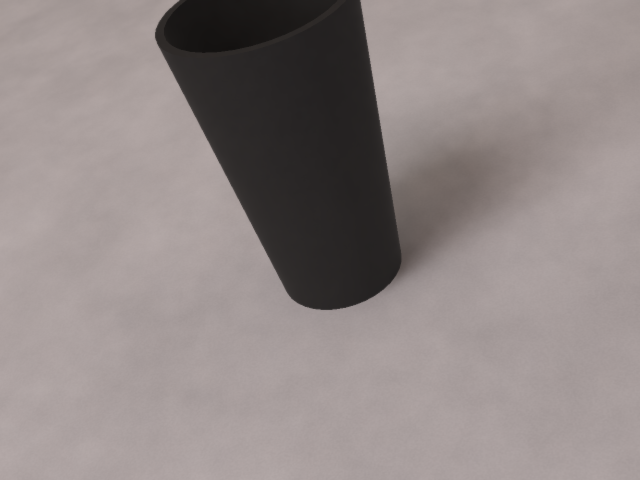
From the viewpoint of this photo, the cup at (294,135) is 0.301 metres away.
From the viewpoint of this photo, the surface at (242,36) is 0.341 metres away.
From the viewpoint of this photo, the surface at (329,4) is 0.328 metres away.
From the viewpoint of this photo, the surface at (79,265) is 0.421 metres away.
From the viewpoint of this photo, the surface at (321,86) is 0.294 metres away.
